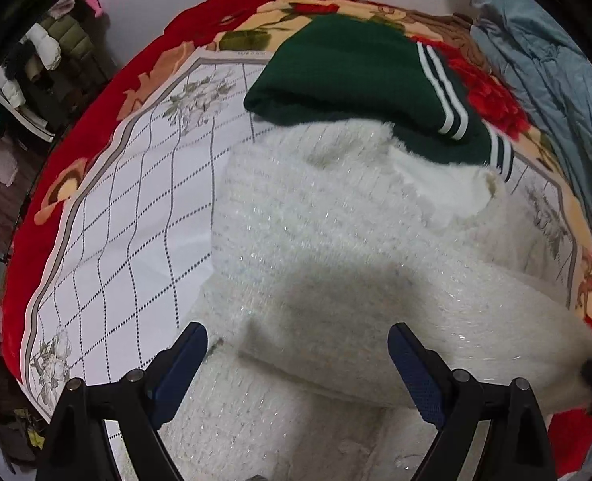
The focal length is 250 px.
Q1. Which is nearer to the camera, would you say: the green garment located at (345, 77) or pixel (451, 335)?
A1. pixel (451, 335)

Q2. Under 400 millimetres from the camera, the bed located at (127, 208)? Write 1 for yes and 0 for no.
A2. 1

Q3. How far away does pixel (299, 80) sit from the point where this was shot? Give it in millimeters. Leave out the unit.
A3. 259

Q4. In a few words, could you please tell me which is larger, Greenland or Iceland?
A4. Greenland is larger

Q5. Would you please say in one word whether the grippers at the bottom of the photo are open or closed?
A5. Open

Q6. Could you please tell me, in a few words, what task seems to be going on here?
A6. Folding clothes

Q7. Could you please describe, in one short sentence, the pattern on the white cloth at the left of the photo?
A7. It has a grid of dark, dashed-looking lines with a grey floral design near its corners.

